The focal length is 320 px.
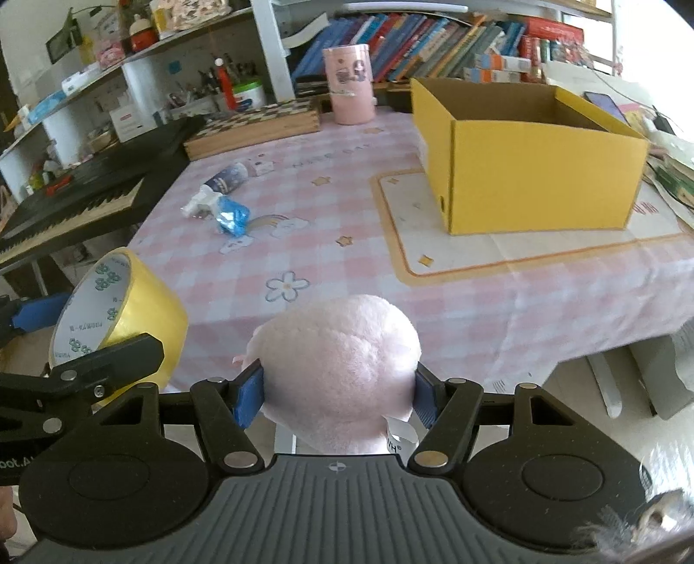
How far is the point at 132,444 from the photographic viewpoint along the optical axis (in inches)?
2.09

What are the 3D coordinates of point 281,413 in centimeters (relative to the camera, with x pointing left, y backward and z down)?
(2.0, -11.6, 4.7)

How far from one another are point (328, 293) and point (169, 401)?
20.3 cm

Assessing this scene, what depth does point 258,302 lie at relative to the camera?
0.930 feet

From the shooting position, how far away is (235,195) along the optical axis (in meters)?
0.443

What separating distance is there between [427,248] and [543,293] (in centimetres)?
11.8

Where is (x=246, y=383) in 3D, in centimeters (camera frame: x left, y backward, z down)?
(3.0, -10.4, 3.2)

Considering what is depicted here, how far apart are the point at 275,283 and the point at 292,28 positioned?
2.869 feet

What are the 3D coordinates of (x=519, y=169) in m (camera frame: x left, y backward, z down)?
(-0.164, -0.239, -0.105)

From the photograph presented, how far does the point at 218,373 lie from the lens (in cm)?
34.0

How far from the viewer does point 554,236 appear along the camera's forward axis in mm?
277

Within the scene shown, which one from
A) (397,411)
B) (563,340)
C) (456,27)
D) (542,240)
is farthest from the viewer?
(456,27)

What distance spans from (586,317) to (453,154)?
0.231 meters

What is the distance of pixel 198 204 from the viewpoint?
40.0cm

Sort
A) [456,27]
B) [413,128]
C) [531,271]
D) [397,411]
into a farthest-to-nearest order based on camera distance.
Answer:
[456,27]
[413,128]
[531,271]
[397,411]

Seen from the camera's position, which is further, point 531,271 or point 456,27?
point 456,27

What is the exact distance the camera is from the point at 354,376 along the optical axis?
108 mm

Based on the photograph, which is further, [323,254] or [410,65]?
[410,65]

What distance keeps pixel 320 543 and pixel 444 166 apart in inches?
11.74

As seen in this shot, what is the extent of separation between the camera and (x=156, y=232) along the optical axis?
1.369 feet

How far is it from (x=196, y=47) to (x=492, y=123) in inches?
38.99

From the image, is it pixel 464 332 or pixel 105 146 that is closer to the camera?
pixel 464 332

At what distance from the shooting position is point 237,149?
0.594m
